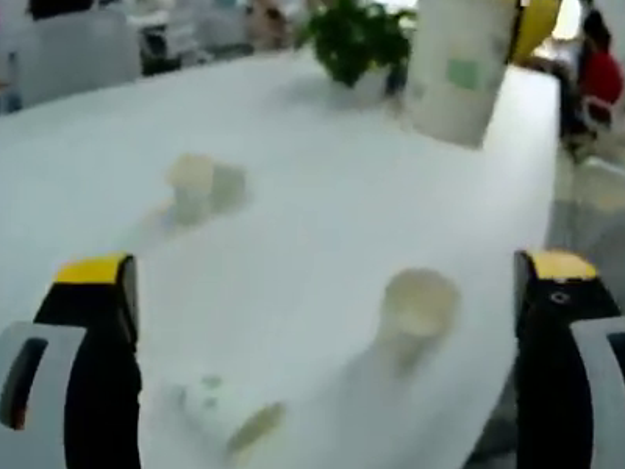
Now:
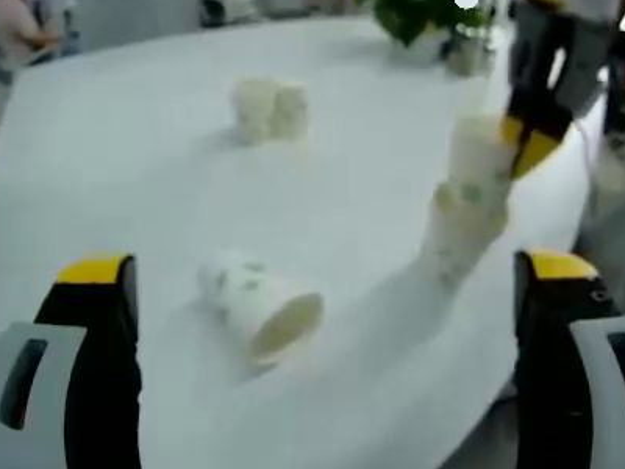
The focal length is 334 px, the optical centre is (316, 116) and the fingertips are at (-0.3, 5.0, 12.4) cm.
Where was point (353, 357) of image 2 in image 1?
[322, 445]
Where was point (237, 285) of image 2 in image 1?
[198, 403]
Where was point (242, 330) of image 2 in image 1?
[211, 443]
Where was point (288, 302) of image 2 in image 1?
[250, 418]
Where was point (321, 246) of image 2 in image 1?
[275, 337]
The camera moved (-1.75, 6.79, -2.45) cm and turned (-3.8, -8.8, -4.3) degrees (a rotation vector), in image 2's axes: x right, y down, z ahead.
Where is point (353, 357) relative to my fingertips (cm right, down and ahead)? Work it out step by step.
Match in image 1: (322, 445)
Lens distortion: too large to triangulate
Estimated depth ≈ 21.5 cm
Right of the camera ≈ 2.9 cm
Down from the camera ≈ 19.3 cm
Offset = (right, down, depth) - fingertips = (2.9, 19.3, 21.5) - (-0.3, 5.0, 12.4) = (3.2, 14.3, 9.1) cm
Between the fingers? no
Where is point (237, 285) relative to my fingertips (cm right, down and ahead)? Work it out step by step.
Match in image 1: (198, 403)
Lens distortion: too large to triangulate
Estimated depth ≈ 21.3 cm
Right of the camera ≈ -5.7 cm
Down from the camera ≈ 12.2 cm
Offset = (right, down, depth) - fingertips = (-5.7, 12.2, 21.3) - (-0.3, 5.0, 12.4) = (-5.4, 7.2, 8.9) cm
Between the fingers? no
